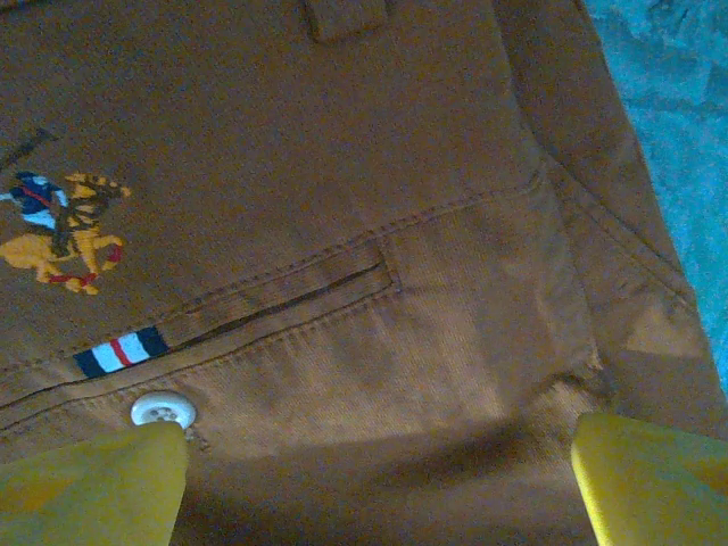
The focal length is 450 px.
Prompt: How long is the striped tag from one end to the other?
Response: Approximately 24 mm

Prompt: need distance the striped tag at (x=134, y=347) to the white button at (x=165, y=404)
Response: Approximately 20 mm

